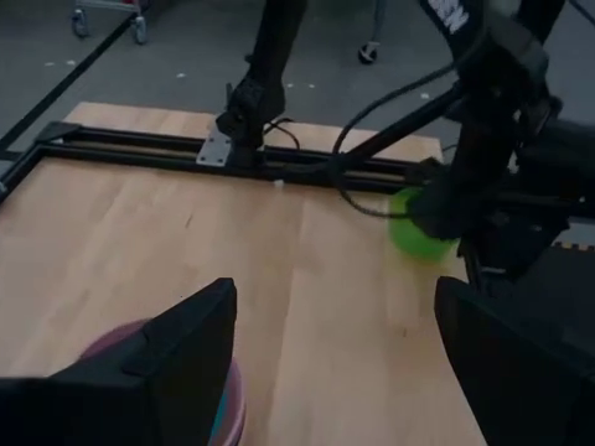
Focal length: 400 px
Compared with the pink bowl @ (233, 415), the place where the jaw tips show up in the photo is higher.
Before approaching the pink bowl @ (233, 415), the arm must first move 7.0 cm left and 20.9 cm down.
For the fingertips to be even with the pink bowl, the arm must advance 16.5 cm.
